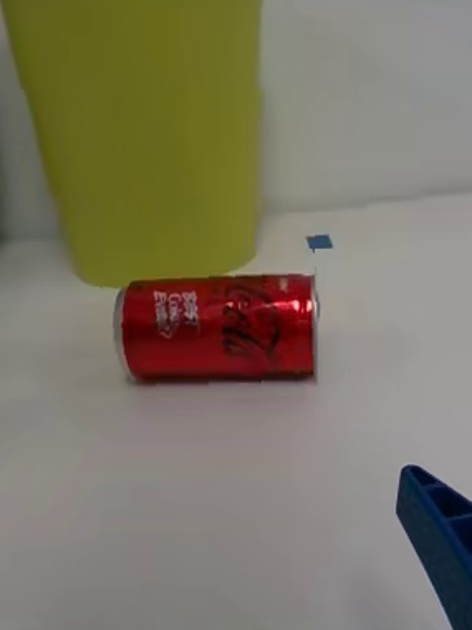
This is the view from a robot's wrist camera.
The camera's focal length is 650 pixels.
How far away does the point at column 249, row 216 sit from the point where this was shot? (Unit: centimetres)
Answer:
51.9 centimetres
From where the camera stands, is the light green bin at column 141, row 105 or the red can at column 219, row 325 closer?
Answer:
the red can
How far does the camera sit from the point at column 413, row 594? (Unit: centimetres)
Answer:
21.9 centimetres
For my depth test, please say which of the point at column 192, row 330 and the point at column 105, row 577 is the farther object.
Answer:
the point at column 192, row 330
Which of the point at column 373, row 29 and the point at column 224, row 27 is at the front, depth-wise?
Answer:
the point at column 224, row 27
